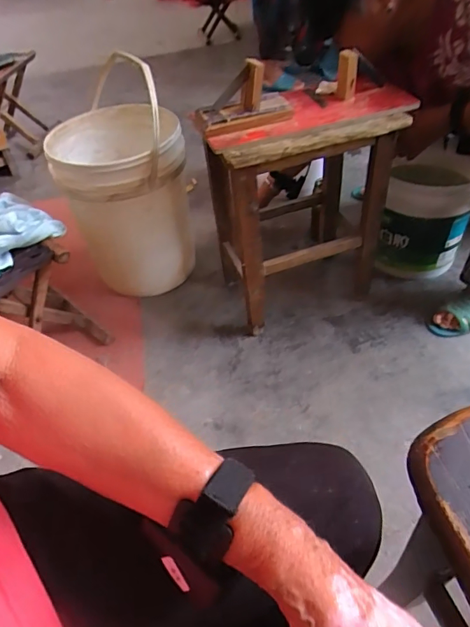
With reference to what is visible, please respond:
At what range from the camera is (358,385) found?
92.4cm

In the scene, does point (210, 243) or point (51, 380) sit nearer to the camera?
point (51, 380)

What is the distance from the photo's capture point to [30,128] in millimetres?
2056

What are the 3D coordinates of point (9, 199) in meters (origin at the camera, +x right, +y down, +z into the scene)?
(-0.504, -0.255, 1.005)

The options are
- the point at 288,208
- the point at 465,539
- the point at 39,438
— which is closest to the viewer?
the point at 39,438

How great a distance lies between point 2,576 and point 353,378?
0.767m

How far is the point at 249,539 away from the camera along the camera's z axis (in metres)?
0.243

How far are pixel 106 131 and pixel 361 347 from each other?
33.36 inches

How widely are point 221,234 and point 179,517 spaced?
2.856 feet

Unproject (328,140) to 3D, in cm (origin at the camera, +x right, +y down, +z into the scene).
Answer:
(16.0, -29.5, 76.7)

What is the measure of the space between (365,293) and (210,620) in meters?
0.917

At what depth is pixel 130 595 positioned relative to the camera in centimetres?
31.4

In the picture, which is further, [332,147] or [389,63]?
[389,63]

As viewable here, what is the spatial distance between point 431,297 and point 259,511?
981 mm

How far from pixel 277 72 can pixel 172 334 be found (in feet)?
6.038

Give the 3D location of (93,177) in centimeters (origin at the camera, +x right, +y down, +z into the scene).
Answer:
(-29.3, -28.1, 92.9)

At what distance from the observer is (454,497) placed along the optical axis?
1.124ft

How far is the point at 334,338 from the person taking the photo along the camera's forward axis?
102.2cm

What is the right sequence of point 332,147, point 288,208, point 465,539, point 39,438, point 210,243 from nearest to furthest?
point 39,438, point 465,539, point 332,147, point 288,208, point 210,243

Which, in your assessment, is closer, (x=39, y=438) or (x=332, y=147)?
(x=39, y=438)

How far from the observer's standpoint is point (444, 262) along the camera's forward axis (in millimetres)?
1130

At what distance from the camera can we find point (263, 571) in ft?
0.787

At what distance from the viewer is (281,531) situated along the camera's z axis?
0.807 ft
